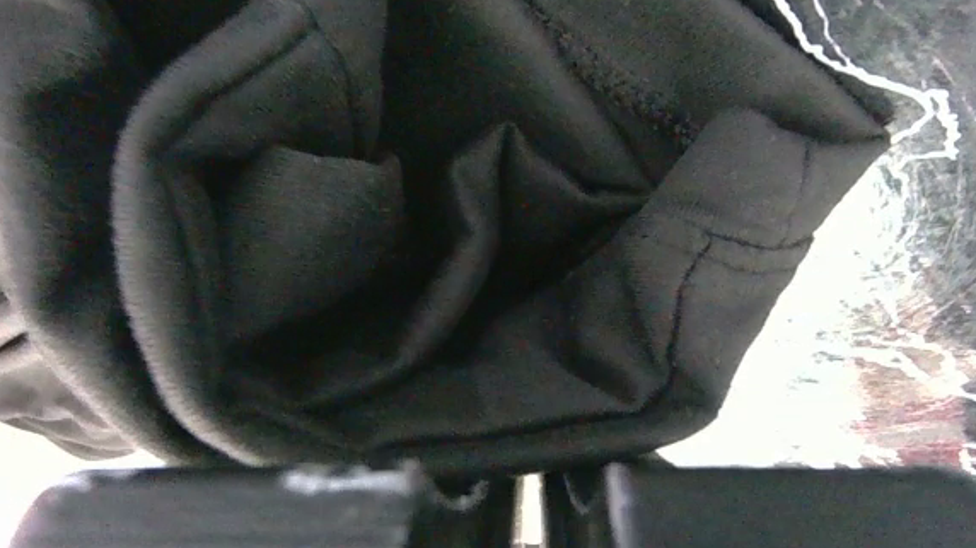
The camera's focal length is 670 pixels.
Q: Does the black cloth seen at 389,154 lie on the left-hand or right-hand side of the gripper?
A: left
